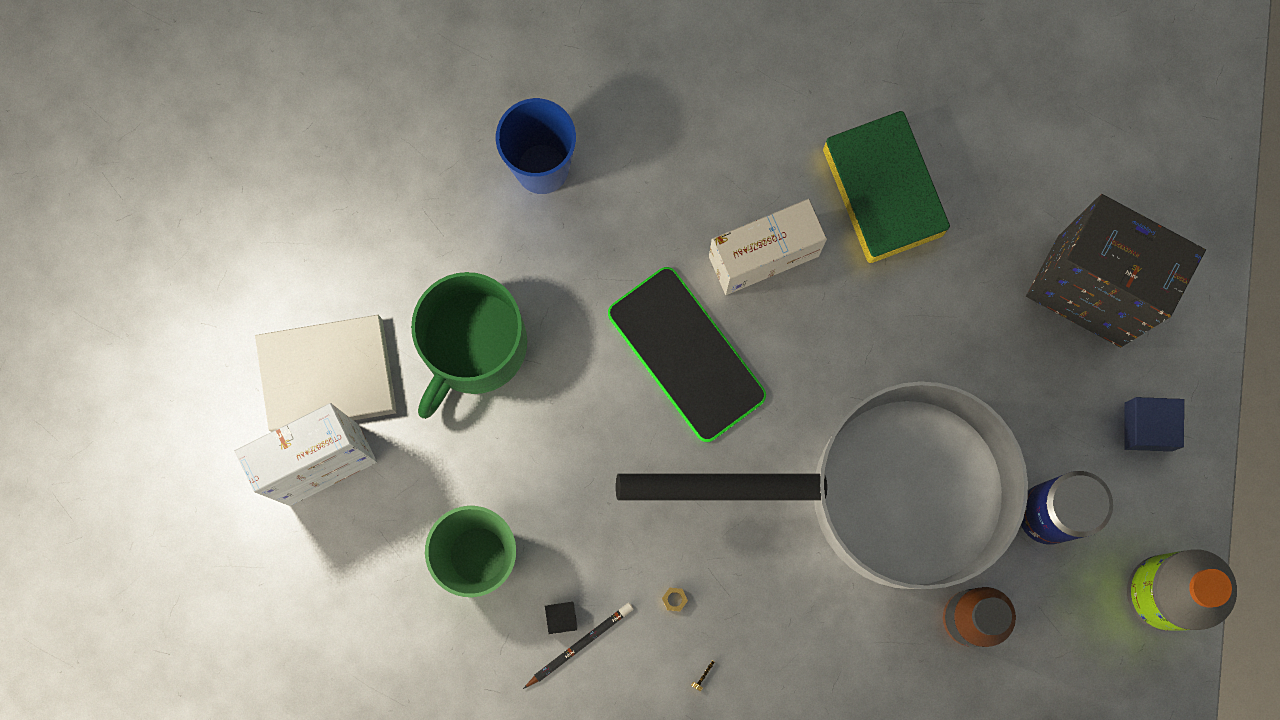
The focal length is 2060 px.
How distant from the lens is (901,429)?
1778mm

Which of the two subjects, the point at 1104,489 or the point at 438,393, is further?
the point at 438,393

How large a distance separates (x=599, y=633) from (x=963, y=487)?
337 mm

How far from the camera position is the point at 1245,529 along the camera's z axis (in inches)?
106.25

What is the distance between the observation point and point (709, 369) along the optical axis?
5.844ft

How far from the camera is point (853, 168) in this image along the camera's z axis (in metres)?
1.777

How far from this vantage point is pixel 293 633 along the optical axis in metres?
1.758

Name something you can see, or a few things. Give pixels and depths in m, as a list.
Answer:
- mug [467,337]: 1.789 m
- box [306,456]: 1.611 m

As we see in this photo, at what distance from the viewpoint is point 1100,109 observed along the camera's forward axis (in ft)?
5.976

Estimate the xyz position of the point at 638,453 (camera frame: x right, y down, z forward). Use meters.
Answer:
(-0.001, 0.081, 1.780)

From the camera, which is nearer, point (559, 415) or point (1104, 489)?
point (1104, 489)

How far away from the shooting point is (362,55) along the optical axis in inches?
71.97

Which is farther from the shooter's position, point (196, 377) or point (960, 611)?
point (196, 377)

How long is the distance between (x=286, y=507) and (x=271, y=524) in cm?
1.9

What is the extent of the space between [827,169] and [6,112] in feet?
2.389

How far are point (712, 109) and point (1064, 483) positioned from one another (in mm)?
459

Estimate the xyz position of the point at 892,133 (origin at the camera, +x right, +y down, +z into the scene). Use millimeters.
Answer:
(219, -196, 1781)

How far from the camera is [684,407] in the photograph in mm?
1777
